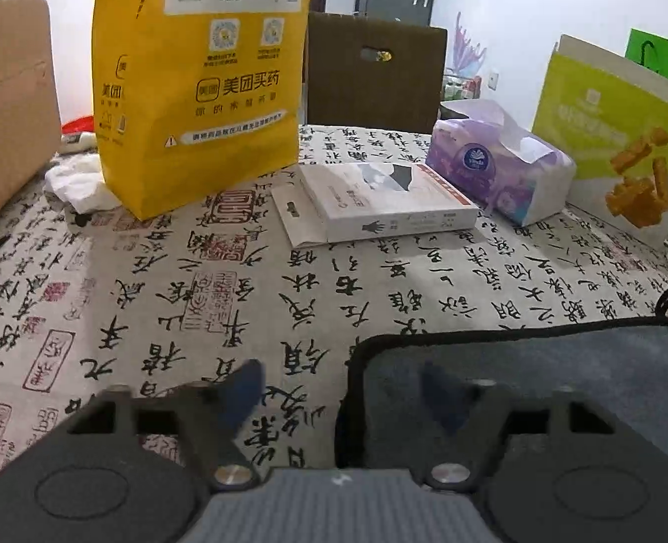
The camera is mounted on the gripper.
- Give me the depth of point (96, 357). (in inches) Number only.
= 6.7
- Which is the more distant of point (203, 36) and point (492, 57)?
= point (492, 57)
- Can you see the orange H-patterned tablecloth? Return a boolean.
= false
- In the actual world, point (170, 450) is how far from the tablecloth at (146, 292)? (in inches) Number only.
= 4.4
